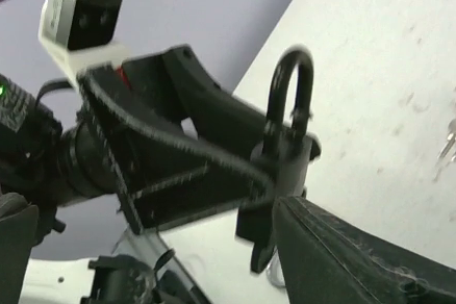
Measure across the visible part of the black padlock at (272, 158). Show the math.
Physical span ≈ 2.9 cm
Edge pixels: (252, 153), (306, 168)
Apparent span = sqrt((306 - 252)^2 + (168 - 153)^2) = 56 px
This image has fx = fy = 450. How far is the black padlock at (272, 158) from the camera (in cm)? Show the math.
Distance from the camera = focal length * physical span / apparent span = 450 * 2.9 / 56 = 23.3 cm
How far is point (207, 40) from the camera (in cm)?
80.9
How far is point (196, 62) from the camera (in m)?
0.31
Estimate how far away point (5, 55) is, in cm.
70.4
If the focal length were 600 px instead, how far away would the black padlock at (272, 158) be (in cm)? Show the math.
Distance from the camera = focal length * physical span / apparent span = 600 * 2.9 / 56 = 31.1 cm
